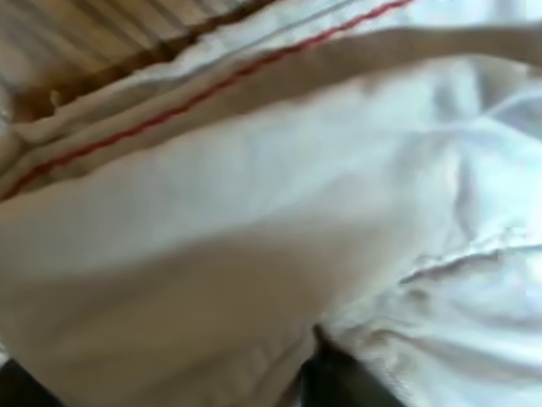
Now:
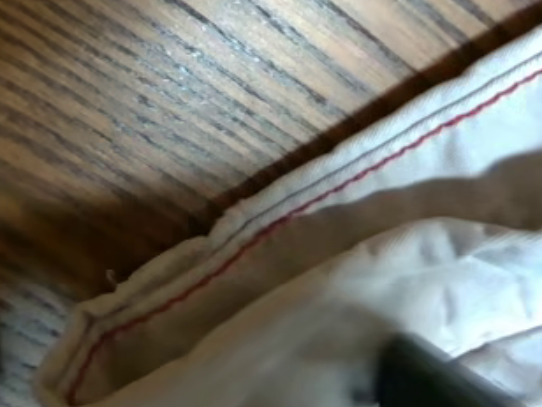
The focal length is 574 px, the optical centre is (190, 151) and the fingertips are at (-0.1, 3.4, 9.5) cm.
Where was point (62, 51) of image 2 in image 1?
out of view
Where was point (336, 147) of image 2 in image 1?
out of view
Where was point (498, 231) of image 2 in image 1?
out of view
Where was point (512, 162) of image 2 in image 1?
out of view
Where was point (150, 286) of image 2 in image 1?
[96, 114]
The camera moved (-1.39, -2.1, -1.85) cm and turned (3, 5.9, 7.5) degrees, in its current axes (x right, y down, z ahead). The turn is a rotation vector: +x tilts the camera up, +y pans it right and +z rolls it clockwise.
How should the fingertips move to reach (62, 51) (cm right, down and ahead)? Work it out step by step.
Same point in image 1: out of view, so can't triangulate
Depth by eye ~ 8.8 cm
Right of the camera = (x - centre x) * depth / focal length = (62 - 190) * 8.8 / 574 = -2.0 cm
Down from the camera = (y - centre y) * depth / focal length = (51 - 151) * 8.8 / 574 = -1.5 cm
Offset = (right, down, depth) - fingertips = (-2.0, -1.5, 8.8) - (-0.1, 3.4, 9.5) = (-1.9, -4.9, -0.7) cm
Between the fingers? no
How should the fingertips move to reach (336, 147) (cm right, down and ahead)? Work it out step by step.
Same point in image 1: out of view, so can't triangulate
Depth by eye ~ 9.9 cm
Right of the camera = (x - centre x) * depth / focal length = (336 - 190) * 9.9 / 574 = 2.5 cm
Down from the camera = (y - centre y) * depth / focal length = (147 - 151) * 9.9 / 574 = -0.1 cm
Offset = (right, down, depth) - fingertips = (2.5, -0.1, 9.9) - (-0.1, 3.4, 9.5) = (2.6, -3.5, 0.4) cm
Between the fingers? no
